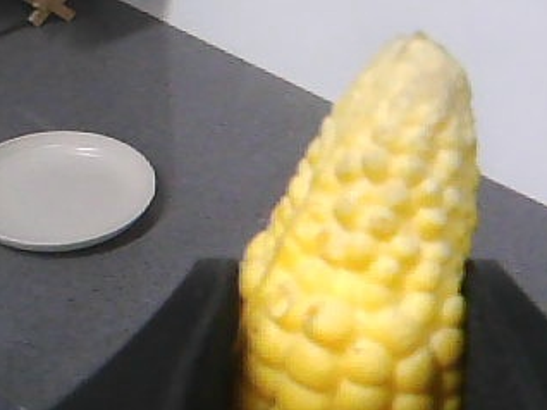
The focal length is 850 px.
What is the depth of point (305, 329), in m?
0.096
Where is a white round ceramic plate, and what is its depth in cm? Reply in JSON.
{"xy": [54, 188], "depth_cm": 93.3}
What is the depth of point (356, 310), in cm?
9.6
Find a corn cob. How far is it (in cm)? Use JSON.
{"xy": [348, 390], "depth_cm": 9.0}
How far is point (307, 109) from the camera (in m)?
1.177
